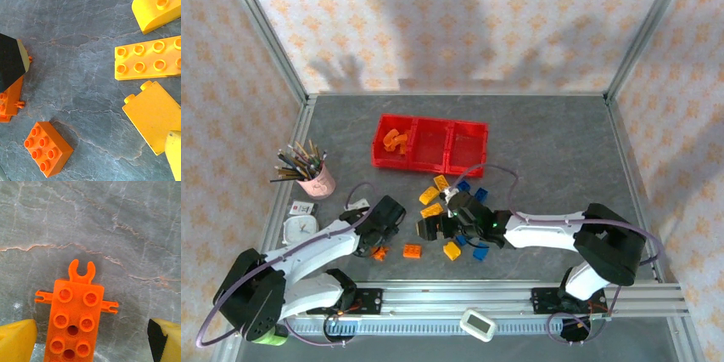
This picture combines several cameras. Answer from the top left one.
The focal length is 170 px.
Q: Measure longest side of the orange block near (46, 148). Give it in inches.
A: close to 2.0 in
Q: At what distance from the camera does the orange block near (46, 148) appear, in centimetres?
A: Maybe 17.3 cm.
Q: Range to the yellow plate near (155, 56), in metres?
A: I'd say 0.143 m.
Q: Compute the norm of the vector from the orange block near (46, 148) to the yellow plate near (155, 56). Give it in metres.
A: Straight line: 0.136 m.
